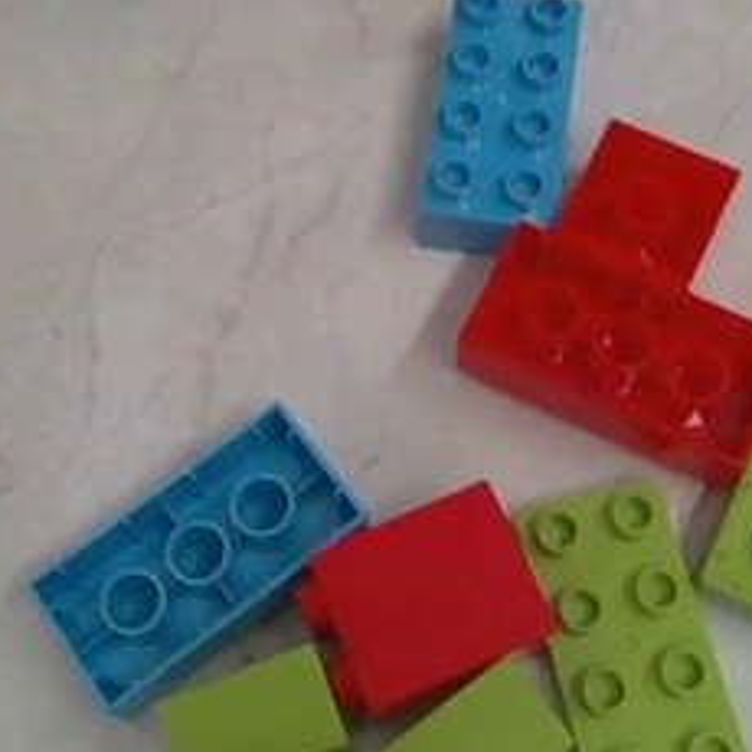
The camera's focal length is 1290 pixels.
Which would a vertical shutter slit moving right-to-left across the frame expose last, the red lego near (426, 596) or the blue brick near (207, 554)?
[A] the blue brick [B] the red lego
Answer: A
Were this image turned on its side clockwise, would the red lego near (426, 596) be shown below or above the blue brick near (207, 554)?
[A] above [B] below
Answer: B
